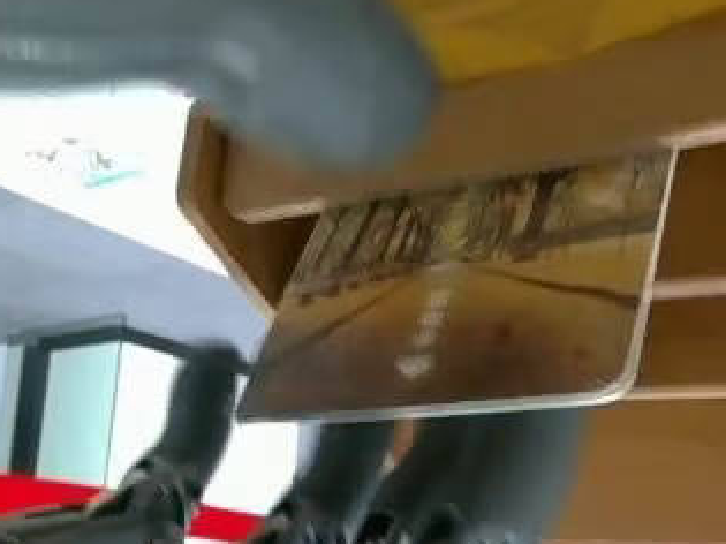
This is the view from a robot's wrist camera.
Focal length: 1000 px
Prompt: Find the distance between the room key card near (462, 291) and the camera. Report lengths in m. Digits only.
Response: 0.120

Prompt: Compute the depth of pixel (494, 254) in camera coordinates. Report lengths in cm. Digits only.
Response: 12.3

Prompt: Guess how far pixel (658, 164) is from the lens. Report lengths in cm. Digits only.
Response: 12.0

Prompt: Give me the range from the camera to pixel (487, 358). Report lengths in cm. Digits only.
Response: 10.9

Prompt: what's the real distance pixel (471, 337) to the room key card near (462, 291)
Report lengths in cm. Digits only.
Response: 0.9

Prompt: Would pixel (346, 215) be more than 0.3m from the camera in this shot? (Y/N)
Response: N

